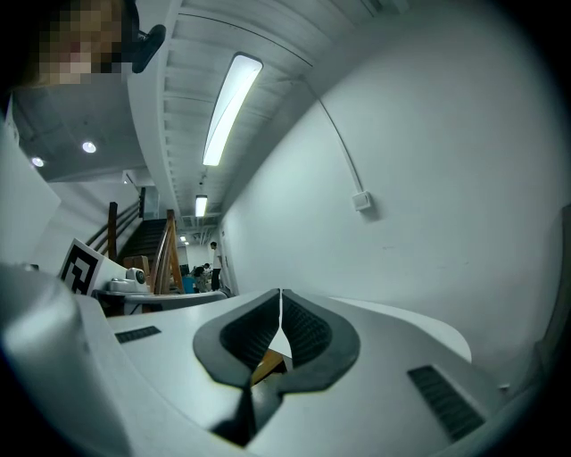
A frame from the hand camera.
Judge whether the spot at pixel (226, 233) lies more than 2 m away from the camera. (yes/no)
yes
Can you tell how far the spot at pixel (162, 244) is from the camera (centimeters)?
157 cm from the camera.
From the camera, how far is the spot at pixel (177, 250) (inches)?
About 100 in from the camera.
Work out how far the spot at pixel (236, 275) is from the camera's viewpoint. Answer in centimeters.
301 cm from the camera.
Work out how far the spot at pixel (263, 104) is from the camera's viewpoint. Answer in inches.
About 45 in from the camera.
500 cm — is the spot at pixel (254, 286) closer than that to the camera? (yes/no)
yes
